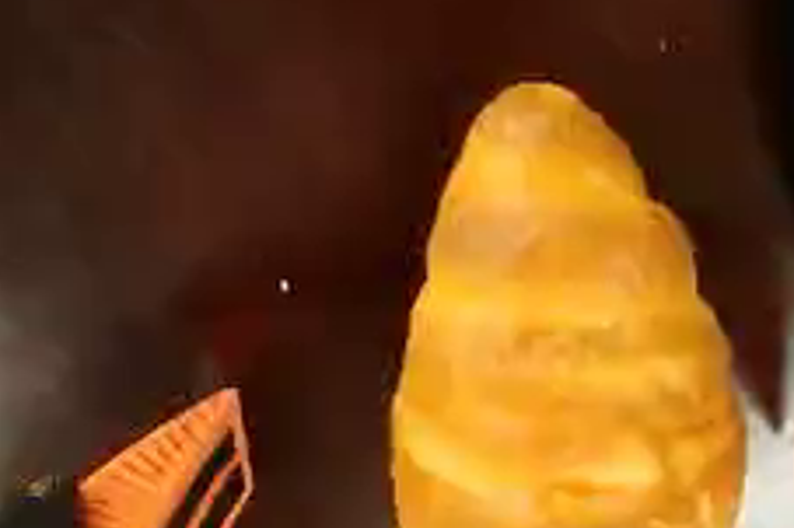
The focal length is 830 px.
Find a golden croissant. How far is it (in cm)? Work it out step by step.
Position in the image: (568, 424)
Edges: (393, 421), (739, 421)
Apparent span = 739 - 393 = 346 px
Real span: about 6.4 cm
Depth = focal length * real span / apparent span = 830 * 6.4 / 346 = 15.4 cm
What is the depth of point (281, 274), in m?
0.173
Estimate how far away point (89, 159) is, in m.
0.163
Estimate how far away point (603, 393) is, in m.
0.141
